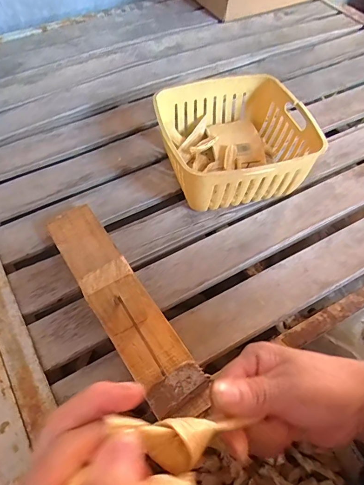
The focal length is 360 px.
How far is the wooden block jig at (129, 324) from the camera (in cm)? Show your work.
Endpoints: (70, 209), (194, 416)
True span ≈ 23.9 cm
Apparent span = √((194 − 70)² + (416 − 209)²) = 241 px
Depth = focal length × true span ÷ apparent span = 360 × 23.9 ÷ 241 = 35.7 cm
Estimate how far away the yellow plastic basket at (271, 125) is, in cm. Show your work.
Endpoints: (167, 155), (317, 122)
True span ≈ 20.6 cm
Apparent span = √((317 − 167)² + (155 − 122)²) = 154 px
Depth = focal length × true span ÷ apparent span = 360 × 20.6 ÷ 154 = 48.2 cm
